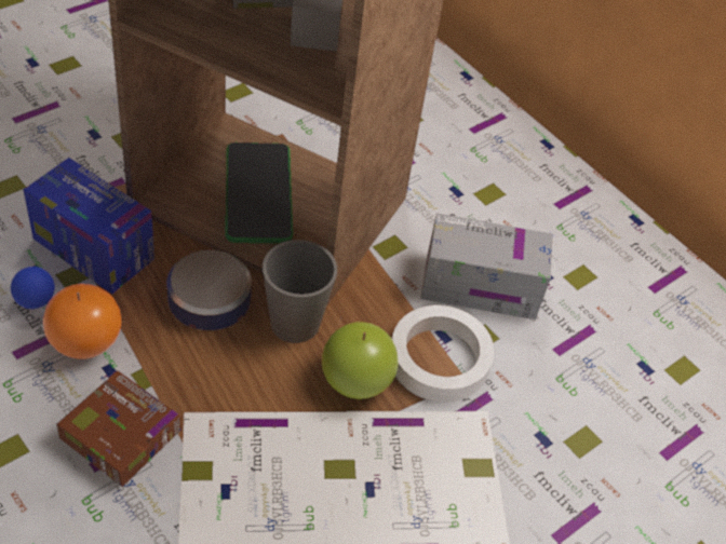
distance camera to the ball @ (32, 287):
106.8 centimetres
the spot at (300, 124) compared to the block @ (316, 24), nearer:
the block @ (316, 24)
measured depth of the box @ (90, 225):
107.5 centimetres
